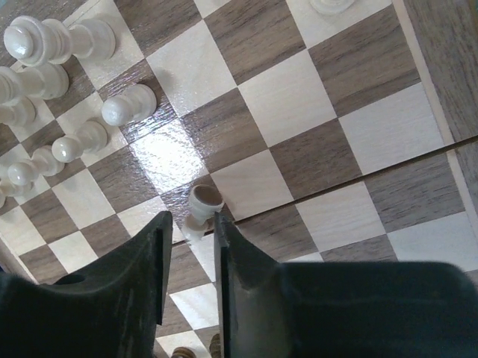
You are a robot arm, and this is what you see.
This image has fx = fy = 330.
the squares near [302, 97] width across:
30 mm.
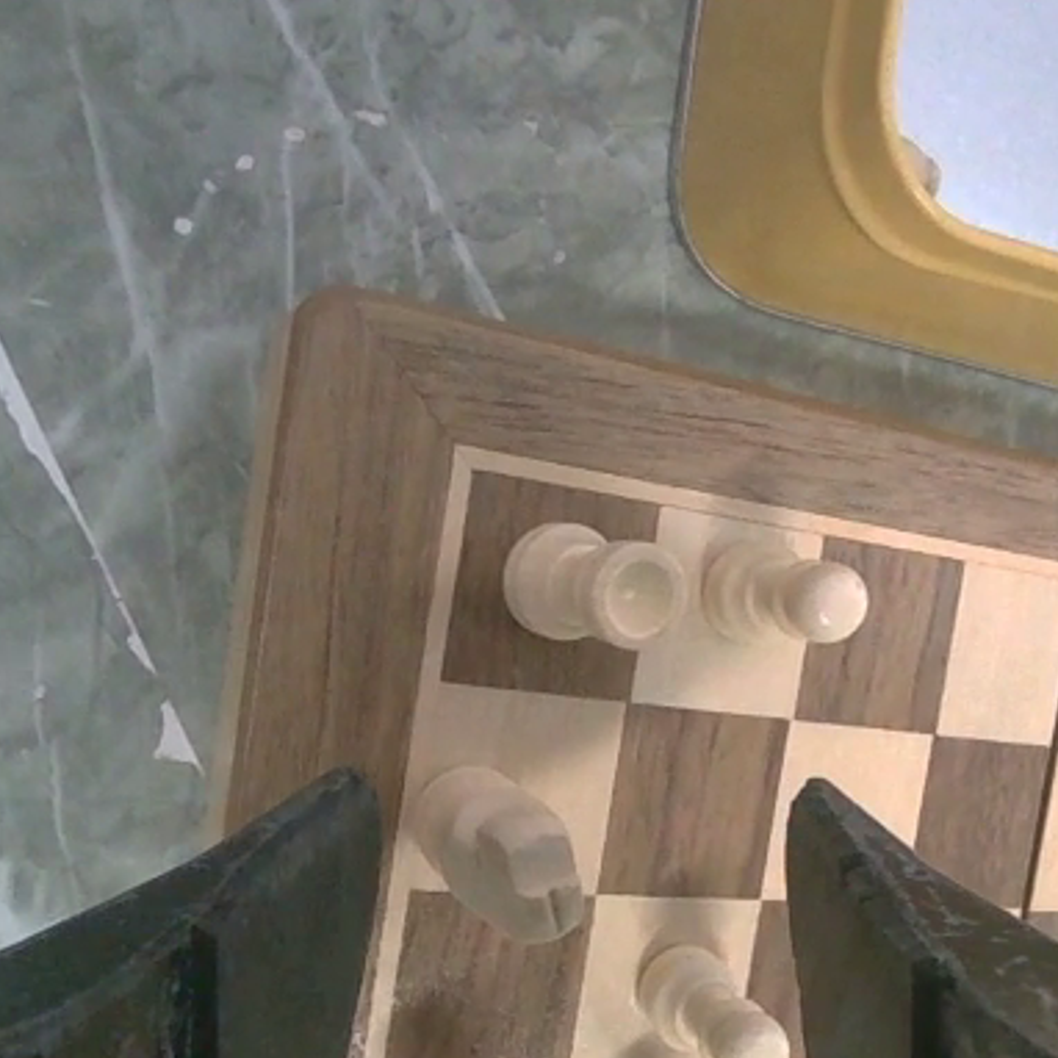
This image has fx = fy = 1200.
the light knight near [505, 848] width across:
18 mm.
